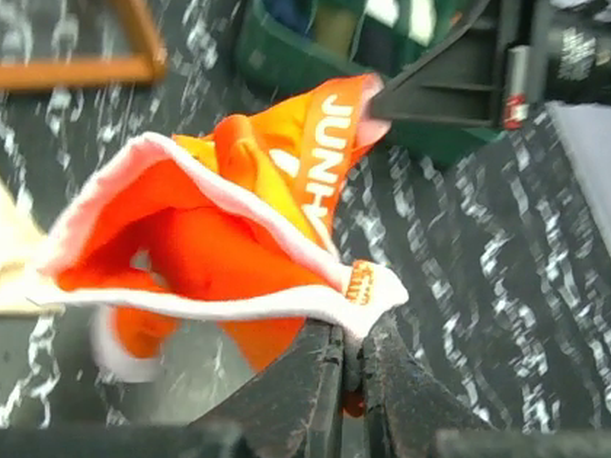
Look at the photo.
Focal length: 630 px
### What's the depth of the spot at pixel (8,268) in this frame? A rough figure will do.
466 millimeters

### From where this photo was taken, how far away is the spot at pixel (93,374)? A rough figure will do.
470 millimeters

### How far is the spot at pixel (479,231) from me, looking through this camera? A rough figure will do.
726 millimeters

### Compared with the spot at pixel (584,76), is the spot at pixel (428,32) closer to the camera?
no

